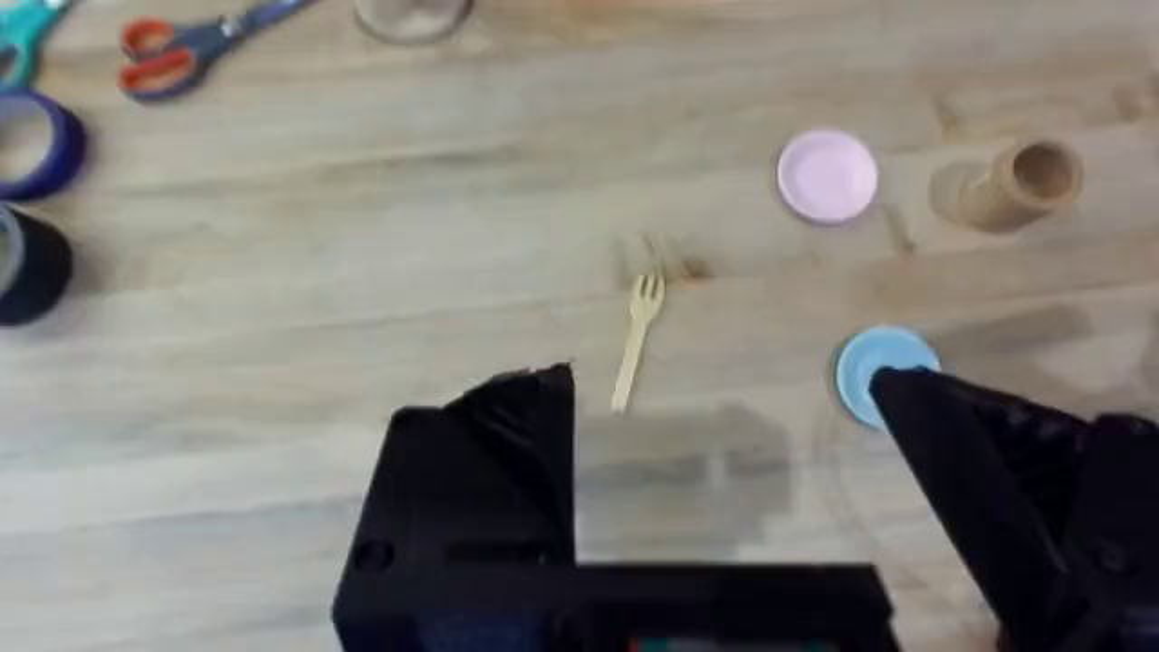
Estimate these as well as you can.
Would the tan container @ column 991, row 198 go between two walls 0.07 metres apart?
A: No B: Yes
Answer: B
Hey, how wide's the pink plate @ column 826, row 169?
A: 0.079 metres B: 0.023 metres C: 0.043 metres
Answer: A
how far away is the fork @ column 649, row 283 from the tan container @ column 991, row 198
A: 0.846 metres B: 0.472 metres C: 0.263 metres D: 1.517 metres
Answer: C
